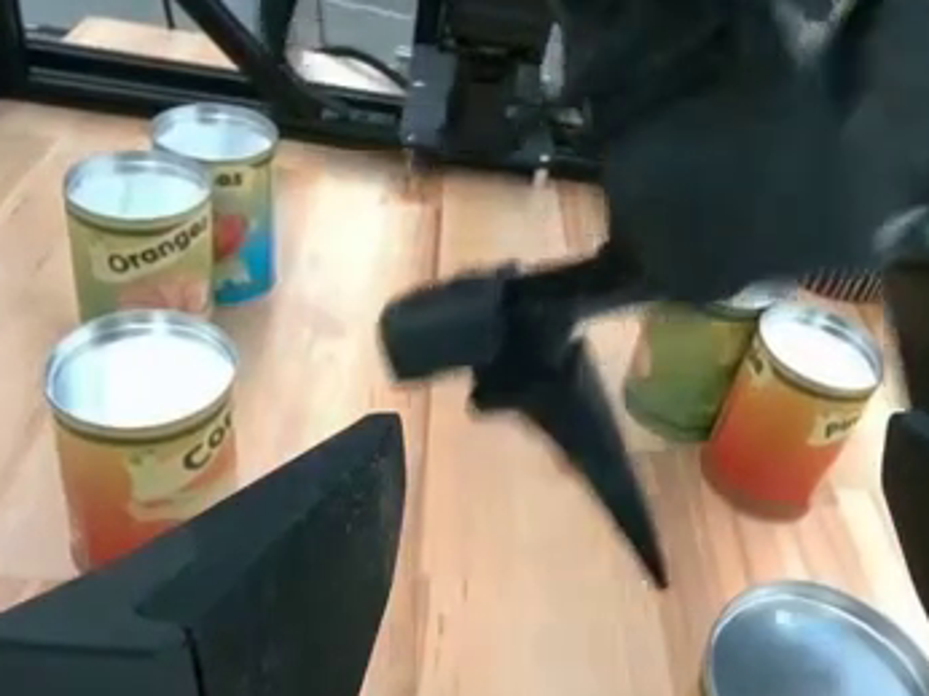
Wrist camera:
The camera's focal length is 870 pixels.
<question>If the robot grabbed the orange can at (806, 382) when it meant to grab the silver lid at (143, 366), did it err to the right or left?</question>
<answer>Right</answer>
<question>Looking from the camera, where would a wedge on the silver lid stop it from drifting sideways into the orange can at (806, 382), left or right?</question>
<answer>Right</answer>
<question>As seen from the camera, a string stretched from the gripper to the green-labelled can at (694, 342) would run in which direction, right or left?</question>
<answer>Right</answer>
